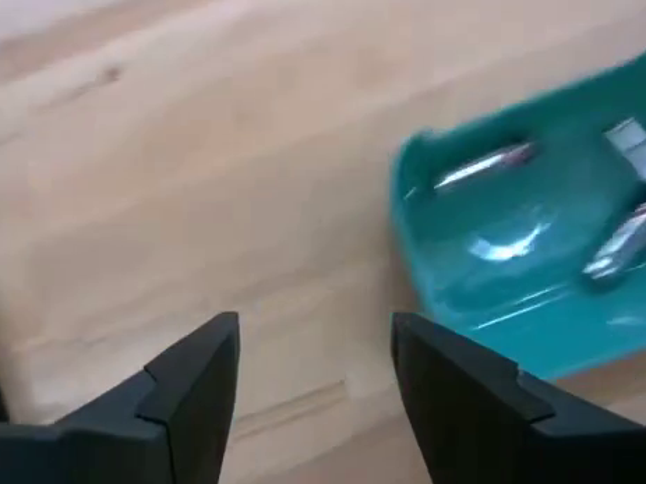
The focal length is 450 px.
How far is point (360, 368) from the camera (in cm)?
23.0
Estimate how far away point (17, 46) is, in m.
0.24
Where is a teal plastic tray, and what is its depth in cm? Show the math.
Location: (502, 237)
Edges: (547, 94), (636, 349)
Apparent size = sqrt((636 - 547)^2 + (349 - 94)^2) = 270 px
True size ≈ 13.1 cm
Distance from the camera = focal length * true size / apparent size = 450 * 13.1 / 270 = 21.8 cm
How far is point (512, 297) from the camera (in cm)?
22.5
